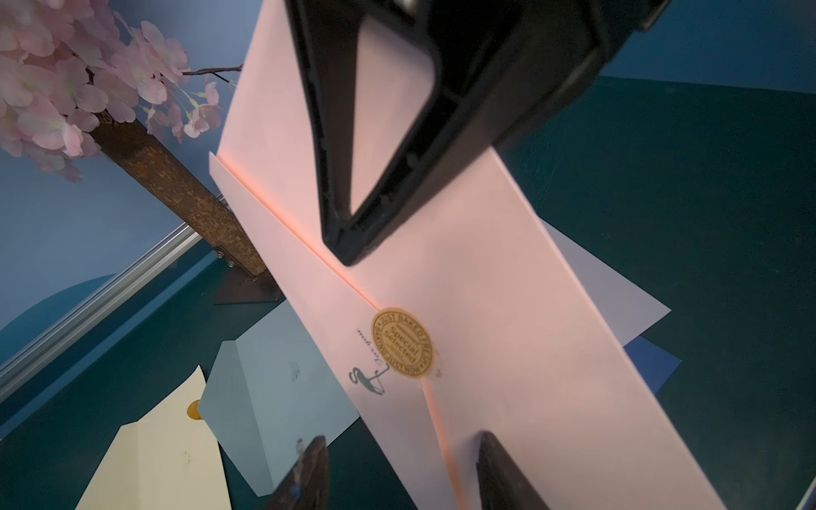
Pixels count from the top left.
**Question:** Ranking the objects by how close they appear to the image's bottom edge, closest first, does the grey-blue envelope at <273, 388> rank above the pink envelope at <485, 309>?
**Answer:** Yes

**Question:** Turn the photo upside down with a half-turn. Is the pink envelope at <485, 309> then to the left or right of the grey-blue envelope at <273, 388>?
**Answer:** Left

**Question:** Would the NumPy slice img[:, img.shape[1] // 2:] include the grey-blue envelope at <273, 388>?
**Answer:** No

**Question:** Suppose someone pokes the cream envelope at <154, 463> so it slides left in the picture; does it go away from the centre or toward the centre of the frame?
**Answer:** Away from the centre

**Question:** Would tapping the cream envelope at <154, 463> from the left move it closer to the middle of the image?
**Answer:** Yes

